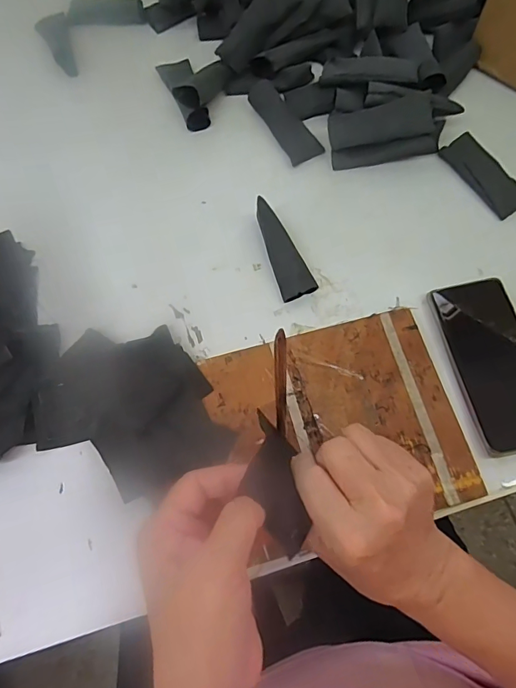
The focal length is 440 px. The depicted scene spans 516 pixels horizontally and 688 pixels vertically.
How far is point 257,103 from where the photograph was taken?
51.5 cm

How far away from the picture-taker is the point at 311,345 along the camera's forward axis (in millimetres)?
412

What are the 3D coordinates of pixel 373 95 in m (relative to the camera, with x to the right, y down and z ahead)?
(0.125, -0.269, 0.477)

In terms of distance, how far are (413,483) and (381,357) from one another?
18.2cm

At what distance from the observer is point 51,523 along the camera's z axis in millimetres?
376

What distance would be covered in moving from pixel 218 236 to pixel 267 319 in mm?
111

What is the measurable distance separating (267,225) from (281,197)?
0.189 feet

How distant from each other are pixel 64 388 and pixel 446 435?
0.345 metres

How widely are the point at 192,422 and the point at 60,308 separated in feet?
0.612

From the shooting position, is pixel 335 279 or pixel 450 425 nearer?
pixel 450 425

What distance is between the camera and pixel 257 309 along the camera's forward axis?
0.441 metres

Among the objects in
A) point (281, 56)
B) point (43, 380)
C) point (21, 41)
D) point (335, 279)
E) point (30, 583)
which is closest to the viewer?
point (30, 583)

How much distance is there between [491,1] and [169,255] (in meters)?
0.457

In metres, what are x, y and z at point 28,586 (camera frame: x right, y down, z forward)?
(-0.188, 0.198, 0.360)

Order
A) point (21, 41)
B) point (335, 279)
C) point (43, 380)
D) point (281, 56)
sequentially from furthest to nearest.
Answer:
point (21, 41)
point (281, 56)
point (335, 279)
point (43, 380)

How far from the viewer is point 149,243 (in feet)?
1.556

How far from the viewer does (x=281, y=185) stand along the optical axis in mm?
488

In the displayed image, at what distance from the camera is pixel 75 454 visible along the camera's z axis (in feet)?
1.292

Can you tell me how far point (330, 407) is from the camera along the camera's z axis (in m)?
0.393

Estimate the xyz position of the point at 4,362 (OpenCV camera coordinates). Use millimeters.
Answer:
(-229, 16, 398)

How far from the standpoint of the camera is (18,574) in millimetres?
364

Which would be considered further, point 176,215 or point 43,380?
point 176,215

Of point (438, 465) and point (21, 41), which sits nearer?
point (438, 465)
